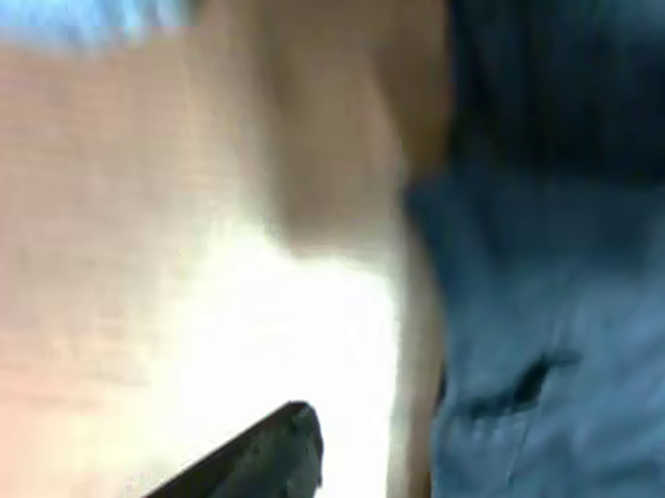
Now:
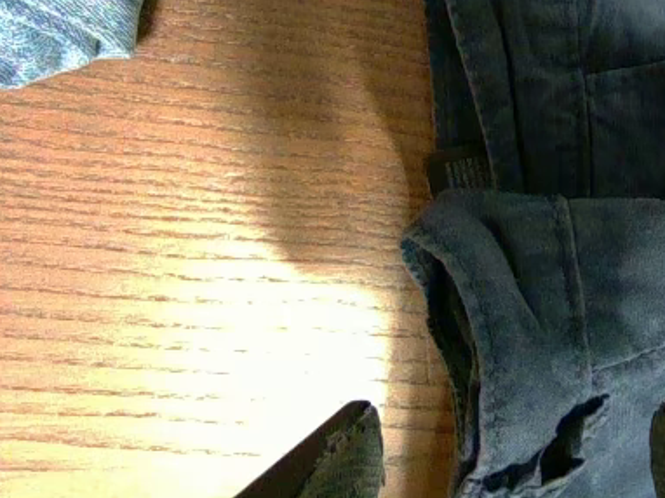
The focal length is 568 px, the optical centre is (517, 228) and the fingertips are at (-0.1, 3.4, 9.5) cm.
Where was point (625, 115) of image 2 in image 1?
[626, 91]
